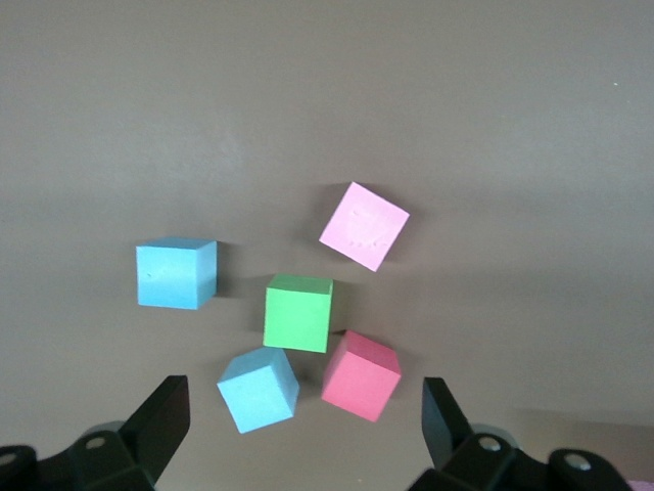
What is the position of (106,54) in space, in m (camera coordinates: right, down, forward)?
(-0.231, -0.202, 0.406)

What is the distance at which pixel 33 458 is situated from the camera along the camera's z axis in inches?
3.91

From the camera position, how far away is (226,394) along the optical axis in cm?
40.1

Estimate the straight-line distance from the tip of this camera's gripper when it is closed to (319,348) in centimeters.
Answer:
22.8

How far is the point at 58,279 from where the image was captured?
1.484ft

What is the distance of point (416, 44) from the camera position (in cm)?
39.2

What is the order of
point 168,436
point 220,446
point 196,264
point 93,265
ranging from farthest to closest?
point 220,446 → point 93,265 → point 196,264 → point 168,436

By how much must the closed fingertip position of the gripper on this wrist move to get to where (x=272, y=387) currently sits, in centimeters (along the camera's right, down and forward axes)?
(-4.8, 7.6, 23.3)

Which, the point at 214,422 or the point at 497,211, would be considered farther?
the point at 214,422

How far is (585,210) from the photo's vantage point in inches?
16.24

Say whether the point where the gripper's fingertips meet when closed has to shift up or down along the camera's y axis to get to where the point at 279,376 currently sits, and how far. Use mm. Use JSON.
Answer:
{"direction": "down", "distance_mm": 69}

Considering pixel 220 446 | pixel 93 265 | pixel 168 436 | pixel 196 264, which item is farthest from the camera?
pixel 220 446

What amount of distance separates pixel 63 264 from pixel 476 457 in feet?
1.61

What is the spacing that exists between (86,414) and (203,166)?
0.34 meters

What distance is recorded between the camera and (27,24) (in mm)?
404

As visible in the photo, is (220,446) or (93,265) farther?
(220,446)

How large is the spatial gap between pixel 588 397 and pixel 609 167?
0.845 feet

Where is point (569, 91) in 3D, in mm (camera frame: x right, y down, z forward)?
(240, -158, 393)

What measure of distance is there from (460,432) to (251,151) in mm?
361

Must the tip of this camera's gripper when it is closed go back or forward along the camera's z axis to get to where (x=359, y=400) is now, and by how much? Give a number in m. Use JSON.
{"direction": "forward", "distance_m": 0.234}

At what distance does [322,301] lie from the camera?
0.38 metres

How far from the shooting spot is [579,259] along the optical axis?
42.2 centimetres

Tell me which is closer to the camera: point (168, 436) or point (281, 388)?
point (168, 436)

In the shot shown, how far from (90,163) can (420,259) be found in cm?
37.3

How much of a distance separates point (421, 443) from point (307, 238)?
0.28m

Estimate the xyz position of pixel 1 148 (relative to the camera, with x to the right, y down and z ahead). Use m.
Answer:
(-0.358, -0.110, 0.428)

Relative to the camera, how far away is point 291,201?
1.394ft
